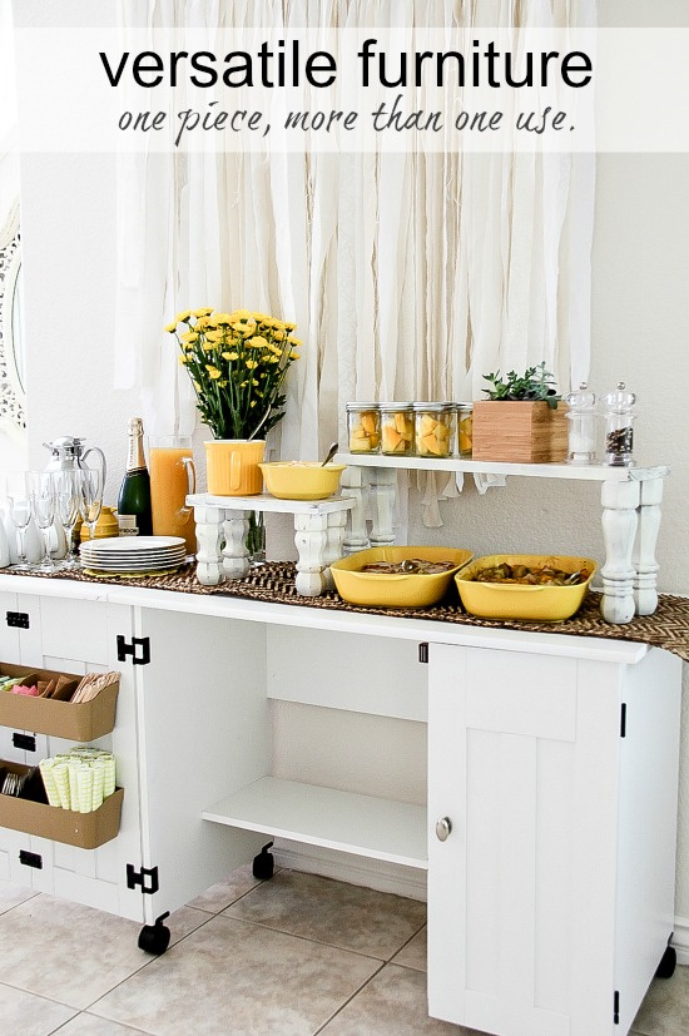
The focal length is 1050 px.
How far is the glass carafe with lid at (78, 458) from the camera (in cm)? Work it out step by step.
Endpoints: (43, 447), (106, 467)
True size ≈ 17.3 cm
Size in pixels = √((106 - 43)² + (467 - 447)²) = 66 px
Distance = focal length · true size / size in pixels = 1050 · 17.3 / 66 = 275.2 cm
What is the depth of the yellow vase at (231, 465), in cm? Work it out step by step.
Endpoints: (205, 460), (263, 460)
True size ≈ 13.2 cm
Size in pixels = 263 - 205 = 58 px
Distance = focal length · true size / size in pixels = 1050 · 13.2 / 58 = 239.0 cm
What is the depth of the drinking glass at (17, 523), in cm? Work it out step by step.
Endpoints: (19, 470), (18, 564)
True size ≈ 23.9 cm
Size in pixels = √((19 - 18)² + (564 - 470)²) = 94 px
Distance = focal length · true size / size in pixels = 1050 · 23.9 / 94 = 267.0 cm
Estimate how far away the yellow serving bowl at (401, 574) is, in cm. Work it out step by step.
Endpoints: (331, 566), (467, 565)
True size ≈ 27.9 cm
Size in pixels = √((467 - 331)² + (566 - 565)²) = 136 px
Distance = focal length · true size / size in pixels = 1050 · 27.9 / 136 = 215.4 cm
